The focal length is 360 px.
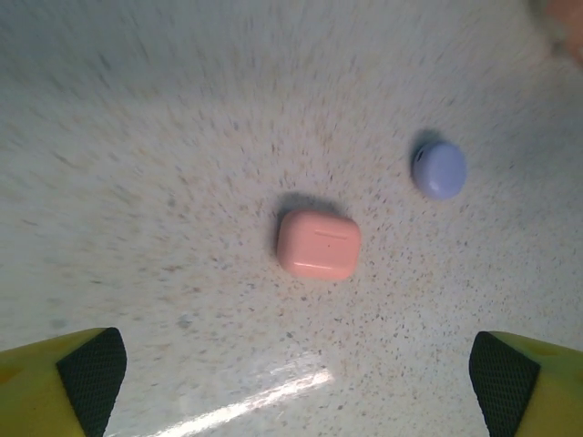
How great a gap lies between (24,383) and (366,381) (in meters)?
0.25

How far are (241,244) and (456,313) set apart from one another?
215mm

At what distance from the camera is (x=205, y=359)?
0.22 m

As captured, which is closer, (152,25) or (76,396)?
(76,396)

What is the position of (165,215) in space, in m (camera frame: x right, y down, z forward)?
(-0.074, -0.002, 0.207)

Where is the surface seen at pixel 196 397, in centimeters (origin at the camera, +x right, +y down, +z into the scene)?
(-5.8, 11.0, 21.5)

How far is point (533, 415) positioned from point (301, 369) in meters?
0.19

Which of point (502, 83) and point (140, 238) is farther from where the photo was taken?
point (502, 83)

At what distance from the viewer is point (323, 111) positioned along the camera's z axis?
25.5cm

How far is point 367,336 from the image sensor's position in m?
0.27

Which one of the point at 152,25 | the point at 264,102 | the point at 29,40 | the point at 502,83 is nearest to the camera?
the point at 29,40

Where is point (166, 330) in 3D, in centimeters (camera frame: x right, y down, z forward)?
(-7.4, 6.6, 20.7)

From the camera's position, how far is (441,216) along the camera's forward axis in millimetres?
310

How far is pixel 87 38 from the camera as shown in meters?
0.19

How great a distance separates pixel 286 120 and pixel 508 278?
0.917 feet

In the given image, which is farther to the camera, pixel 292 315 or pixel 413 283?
pixel 413 283

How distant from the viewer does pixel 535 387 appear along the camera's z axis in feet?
0.24

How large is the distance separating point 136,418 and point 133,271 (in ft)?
0.28

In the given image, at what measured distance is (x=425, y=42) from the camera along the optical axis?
301 millimetres

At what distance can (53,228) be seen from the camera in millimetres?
182

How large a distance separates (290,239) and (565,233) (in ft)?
1.18

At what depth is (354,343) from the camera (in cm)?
26.9

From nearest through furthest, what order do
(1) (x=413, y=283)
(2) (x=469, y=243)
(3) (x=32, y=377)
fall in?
(3) (x=32, y=377) → (1) (x=413, y=283) → (2) (x=469, y=243)
